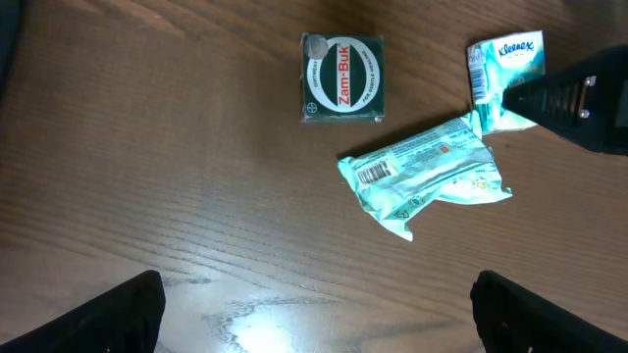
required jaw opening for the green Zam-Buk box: 62 mm
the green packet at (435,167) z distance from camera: 240 mm
